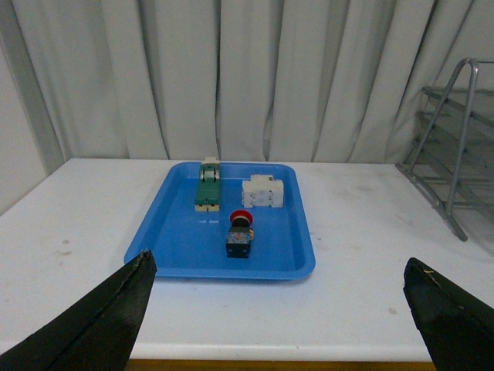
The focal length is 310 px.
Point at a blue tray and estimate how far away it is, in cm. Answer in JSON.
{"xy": [186, 239], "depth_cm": 50.8}
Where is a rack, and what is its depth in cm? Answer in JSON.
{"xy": [471, 148], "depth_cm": 50.6}
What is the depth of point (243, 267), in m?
0.455
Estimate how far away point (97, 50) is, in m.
0.605
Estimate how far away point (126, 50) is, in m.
0.602
